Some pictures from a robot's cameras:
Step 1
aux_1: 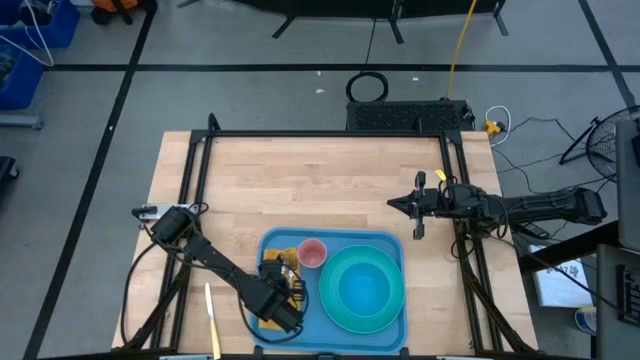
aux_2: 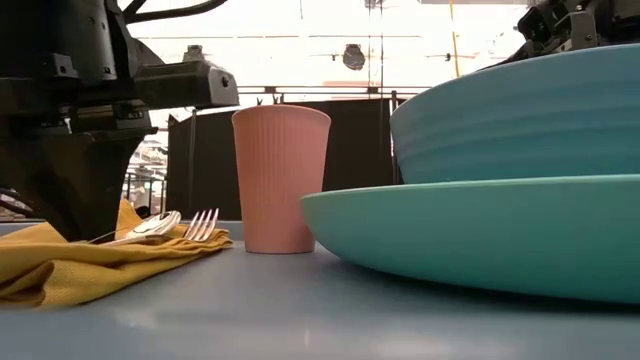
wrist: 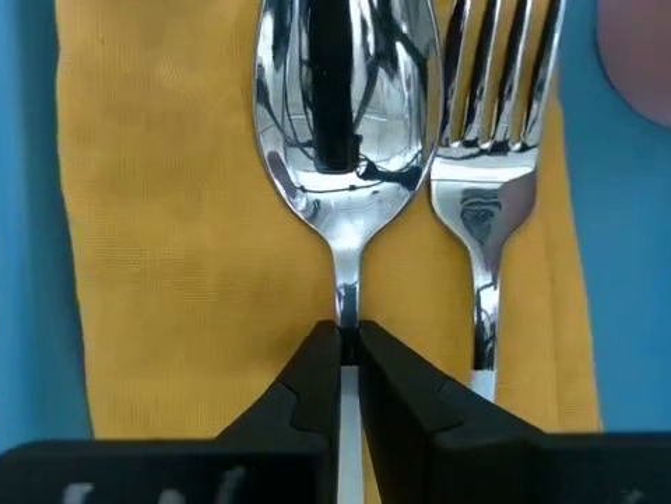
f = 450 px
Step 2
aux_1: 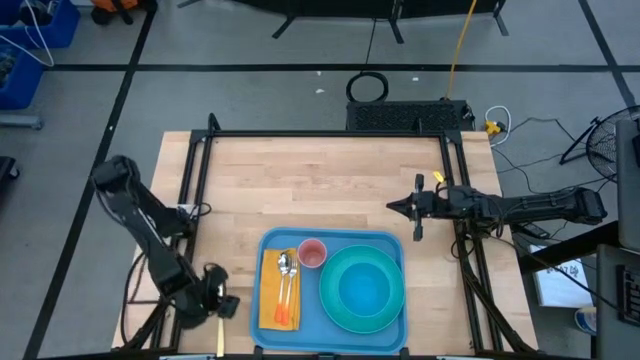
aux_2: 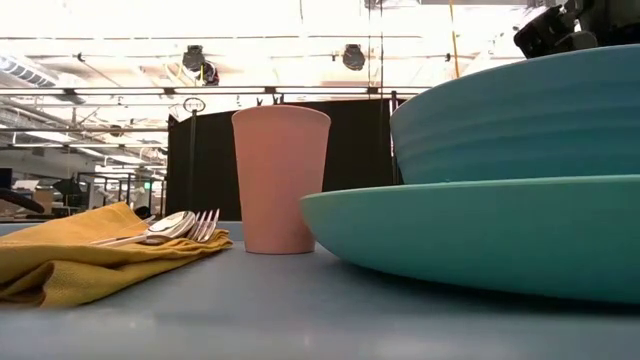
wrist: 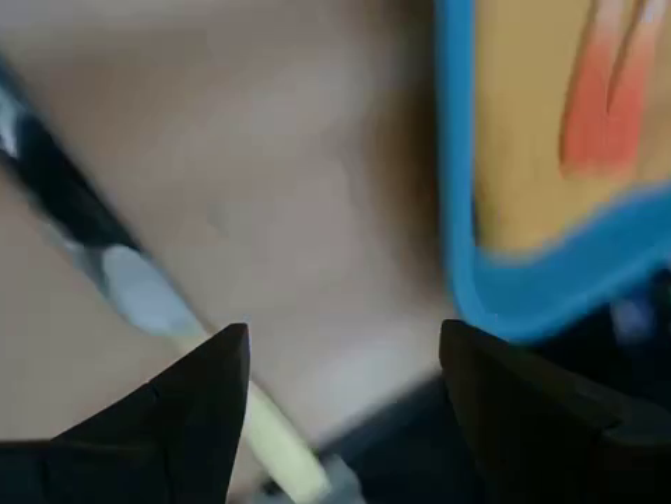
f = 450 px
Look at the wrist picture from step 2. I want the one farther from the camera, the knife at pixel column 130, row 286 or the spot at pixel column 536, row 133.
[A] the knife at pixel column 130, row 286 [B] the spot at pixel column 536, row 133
B
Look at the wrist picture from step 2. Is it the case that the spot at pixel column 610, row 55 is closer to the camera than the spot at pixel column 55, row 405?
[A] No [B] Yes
A
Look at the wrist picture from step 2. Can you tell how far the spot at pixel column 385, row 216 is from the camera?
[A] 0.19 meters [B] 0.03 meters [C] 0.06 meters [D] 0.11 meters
A
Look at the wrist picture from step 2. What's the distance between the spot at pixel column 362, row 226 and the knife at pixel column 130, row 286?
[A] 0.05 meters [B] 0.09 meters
B
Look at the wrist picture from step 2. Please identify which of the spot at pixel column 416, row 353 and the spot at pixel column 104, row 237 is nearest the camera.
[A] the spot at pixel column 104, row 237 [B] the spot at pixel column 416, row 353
A
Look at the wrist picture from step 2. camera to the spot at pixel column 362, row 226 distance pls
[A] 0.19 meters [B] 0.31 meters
A
